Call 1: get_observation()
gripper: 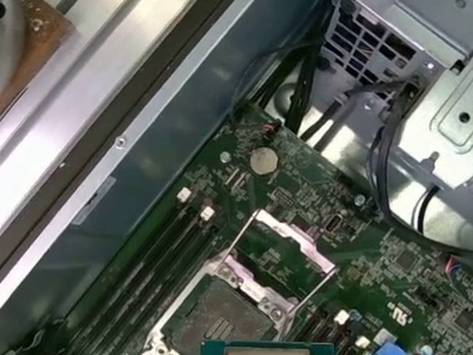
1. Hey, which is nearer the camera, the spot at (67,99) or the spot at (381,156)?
The spot at (381,156)
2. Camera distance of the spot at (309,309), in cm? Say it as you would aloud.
Thirty-three centimetres
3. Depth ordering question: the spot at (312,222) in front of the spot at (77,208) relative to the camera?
No
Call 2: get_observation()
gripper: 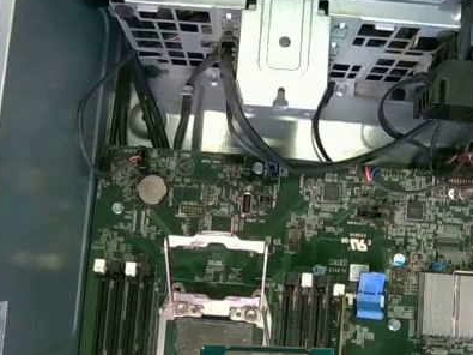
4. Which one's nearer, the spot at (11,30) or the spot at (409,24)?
The spot at (11,30)
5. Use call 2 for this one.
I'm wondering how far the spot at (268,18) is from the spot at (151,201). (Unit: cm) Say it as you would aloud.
Fourteen centimetres
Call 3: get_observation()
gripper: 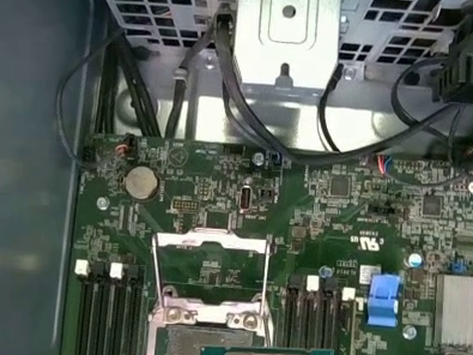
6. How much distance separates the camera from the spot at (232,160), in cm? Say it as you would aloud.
Thirty centimetres
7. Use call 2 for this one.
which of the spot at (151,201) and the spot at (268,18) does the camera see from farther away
The spot at (151,201)
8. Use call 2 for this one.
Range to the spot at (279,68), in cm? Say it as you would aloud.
Twenty-six centimetres
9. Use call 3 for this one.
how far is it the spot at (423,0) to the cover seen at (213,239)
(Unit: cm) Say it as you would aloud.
Seventeen centimetres
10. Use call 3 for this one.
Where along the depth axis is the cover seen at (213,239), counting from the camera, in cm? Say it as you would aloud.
Twenty-nine centimetres
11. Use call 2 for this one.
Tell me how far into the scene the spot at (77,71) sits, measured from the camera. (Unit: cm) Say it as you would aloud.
Twenty-nine centimetres
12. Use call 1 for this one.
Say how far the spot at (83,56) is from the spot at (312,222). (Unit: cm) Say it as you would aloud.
Twenty-two centimetres
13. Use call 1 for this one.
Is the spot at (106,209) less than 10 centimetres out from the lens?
No
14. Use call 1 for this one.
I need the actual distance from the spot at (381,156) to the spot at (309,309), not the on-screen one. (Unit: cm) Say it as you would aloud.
Twelve centimetres
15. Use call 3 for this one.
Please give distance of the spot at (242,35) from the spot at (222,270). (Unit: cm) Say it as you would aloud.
Fourteen centimetres
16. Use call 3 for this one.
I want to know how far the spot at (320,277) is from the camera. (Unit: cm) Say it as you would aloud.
Twenty-eight centimetres
